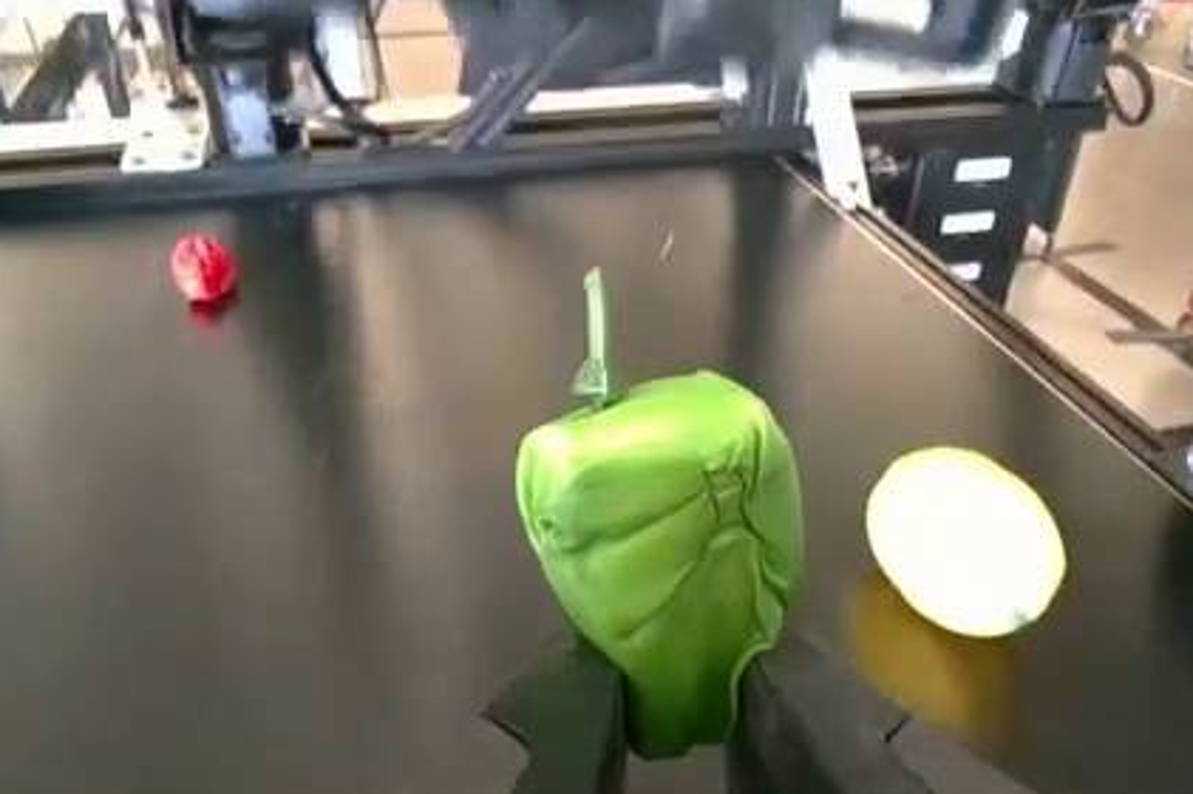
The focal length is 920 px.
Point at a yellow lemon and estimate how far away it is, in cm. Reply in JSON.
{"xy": [964, 537], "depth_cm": 27.7}
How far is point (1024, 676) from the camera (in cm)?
28.0
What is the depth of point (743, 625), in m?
0.09
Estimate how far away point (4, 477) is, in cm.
34.7
